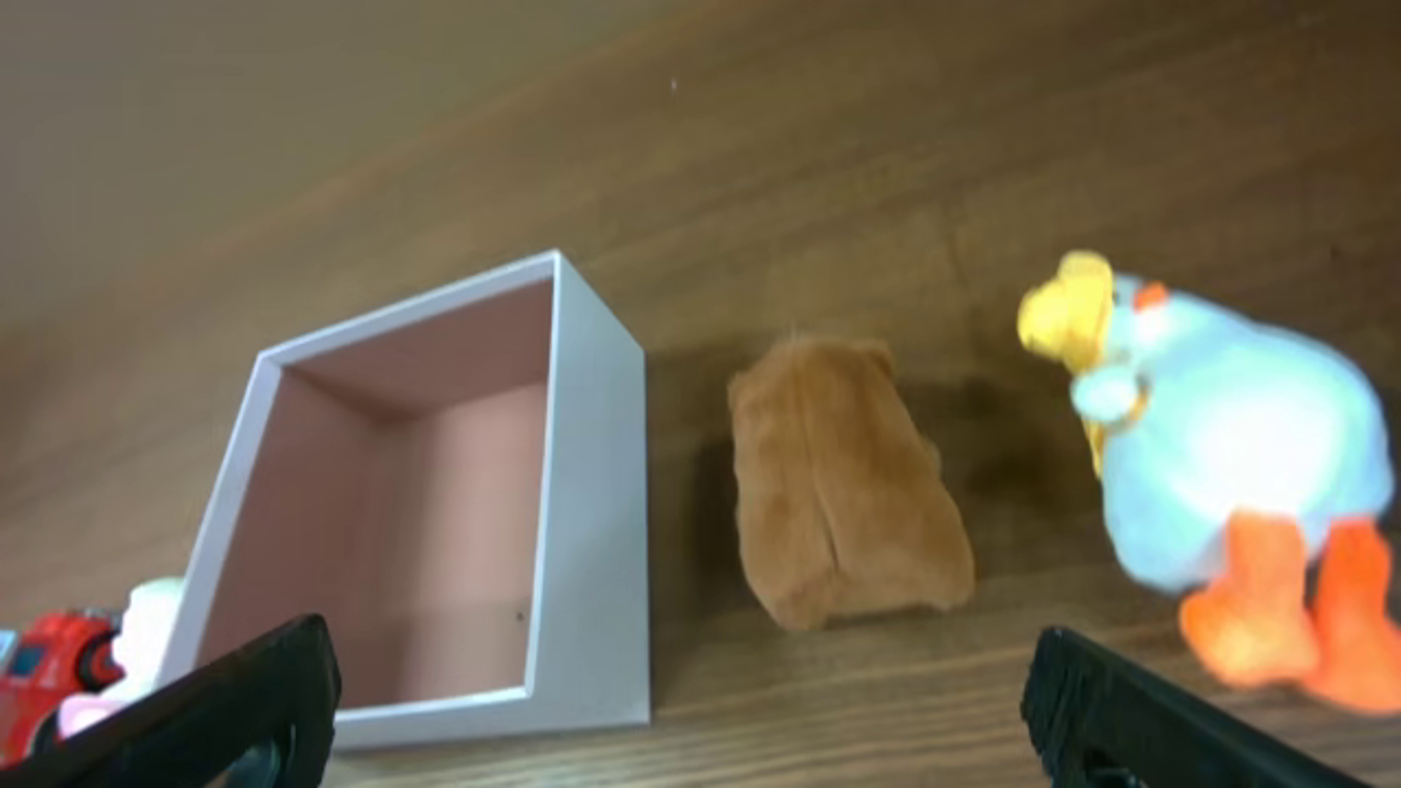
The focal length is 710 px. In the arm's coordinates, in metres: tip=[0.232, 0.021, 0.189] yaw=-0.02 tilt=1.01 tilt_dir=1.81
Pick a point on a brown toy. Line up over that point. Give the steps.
Brown toy: pixel (854, 539)
Going straight down, the gripper lands at: (898, 751)
Error right in the picture ≈ 0.003 m
Error up in the picture ≈ 0.057 m
Picture right, in the arm's axes = (cos(yaw), sin(yaw)) = (cos(-0.02), sin(-0.02)) = (1.000, -0.020)
Picture up, in the arm's axes = (-sin(yaw), cos(yaw)) = (0.020, 1.000)
Move = error right × picture right + error up × picture up = 0.003 × (1.000, -0.020) + 0.057 × (0.020, 1.000) = (0.004, 0.057) m
Goal = tip + move = (0.232, 0.021) + (0.004, 0.057) = (0.236, 0.078) m
Length of the move = √(0.004² + 0.057²) = 0.057 m
Lined up before the move (within 0.02 m)? 0.057 ≥ 0.02, so no
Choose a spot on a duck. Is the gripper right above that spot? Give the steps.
Duck: pixel (1229, 412)
Going straight down, the gripper lands at: (898, 751)
Error right in the picture ≈ 0.114 m
Error up in the picture ≈ 0.082 m
Picture right, in the arm's axes = (cos(yaw), sin(yaw)) = (cos(-0.02), sin(-0.02)) = (1.000, -0.020)
Picture up, in the arm's axes = (-sin(yaw), cos(yaw)) = (0.020, 1.000)
Move = error right × picture right + error up × picture up = 0.114 × (1.000, -0.020) + 0.082 × (0.020, 1.000) = (0.116, 0.080) m
Goal = tip + move = (0.232, 0.021) + (0.116, 0.080) = (0.348, 0.101) m
Length of the move = √(0.116² + 0.080²) = 0.141 m
Lined up (within 0.02 m)? 0.141 ≥ 0.02, so no
